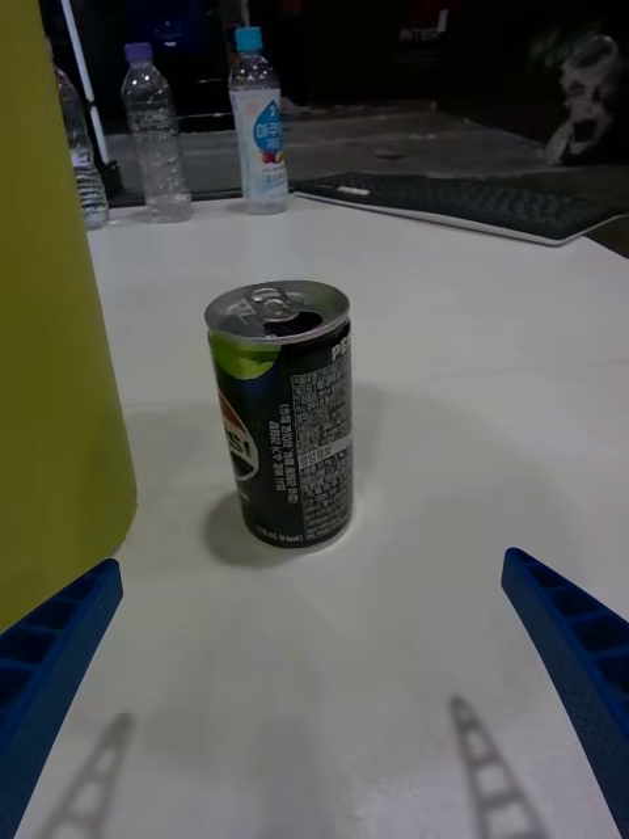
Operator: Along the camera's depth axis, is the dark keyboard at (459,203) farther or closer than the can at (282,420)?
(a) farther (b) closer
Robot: a
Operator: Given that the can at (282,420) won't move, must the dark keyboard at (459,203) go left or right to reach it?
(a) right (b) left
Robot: b
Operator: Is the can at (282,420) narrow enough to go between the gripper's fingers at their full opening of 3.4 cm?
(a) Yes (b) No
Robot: b
